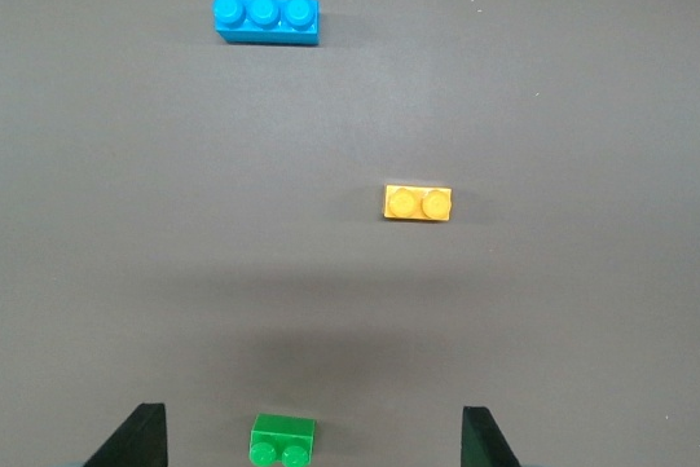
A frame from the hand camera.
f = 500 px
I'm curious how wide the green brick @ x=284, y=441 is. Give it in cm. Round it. About 6 centimeters
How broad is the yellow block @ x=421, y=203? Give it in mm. About 32 millimeters
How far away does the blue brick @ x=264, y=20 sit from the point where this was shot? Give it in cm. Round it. About 45 centimeters
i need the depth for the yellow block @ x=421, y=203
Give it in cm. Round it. About 48 centimeters
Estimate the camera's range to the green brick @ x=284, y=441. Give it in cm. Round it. About 50 centimeters
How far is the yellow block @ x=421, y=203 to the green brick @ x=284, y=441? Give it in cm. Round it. About 27 centimeters
